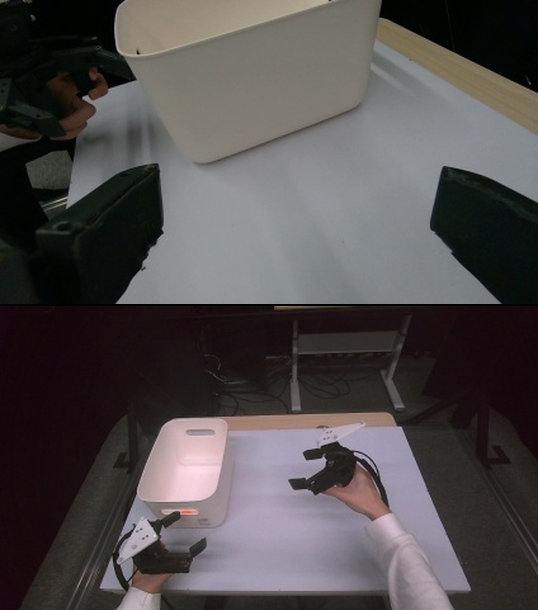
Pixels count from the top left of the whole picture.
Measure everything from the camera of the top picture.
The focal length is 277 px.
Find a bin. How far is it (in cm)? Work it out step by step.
Pixel: (266, 81)
Edge pixels: (139, 81), (367, 81)
Span in pixels = 367 - 139 = 228 px
Actual span ≈ 24.4 cm
Distance from the camera = focal length · actual span / span in pixels = 277 · 24.4 / 228 = 29.6 cm
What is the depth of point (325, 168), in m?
0.300
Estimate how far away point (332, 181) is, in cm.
28.6
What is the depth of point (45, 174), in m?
1.317
